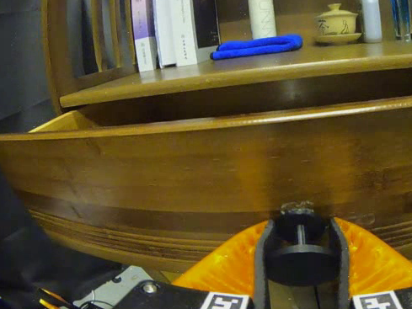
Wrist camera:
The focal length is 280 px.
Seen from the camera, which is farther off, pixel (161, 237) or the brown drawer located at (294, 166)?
The farther one is pixel (161, 237).
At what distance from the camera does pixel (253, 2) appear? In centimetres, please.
Estimated at 39.3 centimetres.
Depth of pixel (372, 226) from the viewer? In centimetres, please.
Looks like 13.6 centimetres.
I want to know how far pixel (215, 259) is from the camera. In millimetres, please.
Pixel (215, 259) sits about 110 millimetres away.
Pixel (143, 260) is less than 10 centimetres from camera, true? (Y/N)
N.
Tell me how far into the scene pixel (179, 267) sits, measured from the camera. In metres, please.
0.184 metres.
